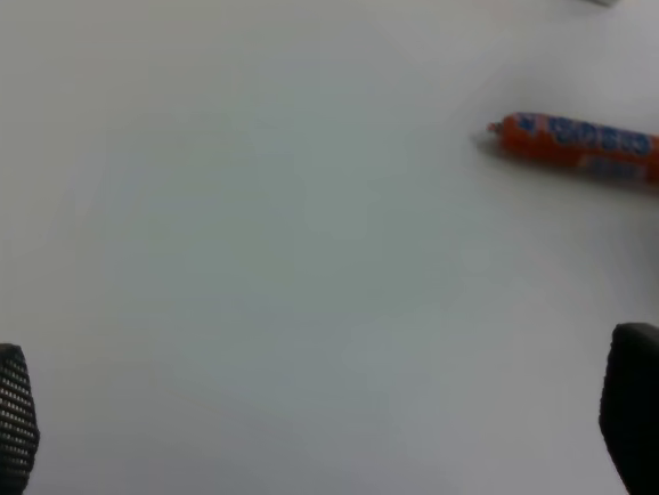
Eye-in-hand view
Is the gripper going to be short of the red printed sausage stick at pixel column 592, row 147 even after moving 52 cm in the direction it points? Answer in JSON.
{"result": false}

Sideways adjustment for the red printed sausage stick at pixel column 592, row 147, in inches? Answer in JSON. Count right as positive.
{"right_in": 6.9}

